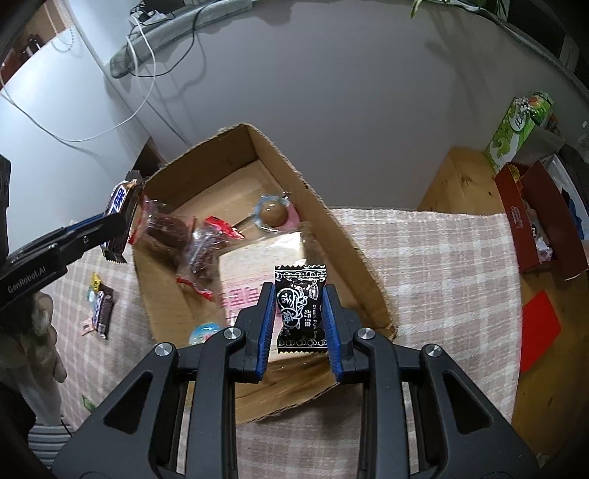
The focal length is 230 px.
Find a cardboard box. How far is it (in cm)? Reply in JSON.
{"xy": [221, 178], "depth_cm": 27.8}
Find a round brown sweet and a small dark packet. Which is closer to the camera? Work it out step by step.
Round brown sweet: pixel (272, 212), depth ≈ 22.9 cm
Small dark packet: pixel (299, 285), depth ≈ 12.0 cm
Comparison: 12.0 < 22.9
Closer to the camera: small dark packet
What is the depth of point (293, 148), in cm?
65.8
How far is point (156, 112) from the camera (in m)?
0.515
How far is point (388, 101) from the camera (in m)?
0.461
